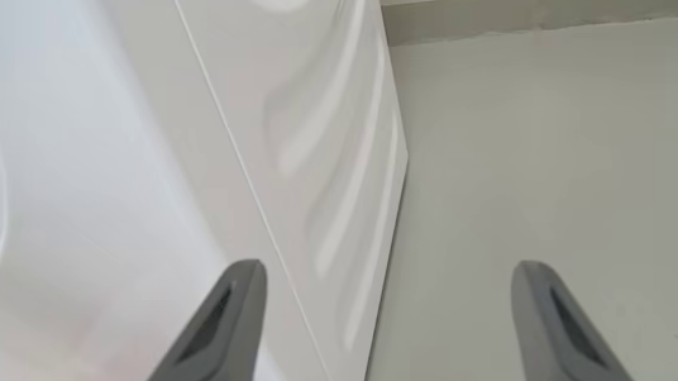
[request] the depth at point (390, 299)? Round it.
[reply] Approximately 0.67 m.
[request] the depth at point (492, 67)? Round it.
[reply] Approximately 0.99 m.
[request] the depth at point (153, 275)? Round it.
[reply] Approximately 0.35 m.
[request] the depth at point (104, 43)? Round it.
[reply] Approximately 0.26 m.
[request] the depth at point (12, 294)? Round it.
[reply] Approximately 0.38 m.
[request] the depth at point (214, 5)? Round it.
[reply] Approximately 0.33 m.
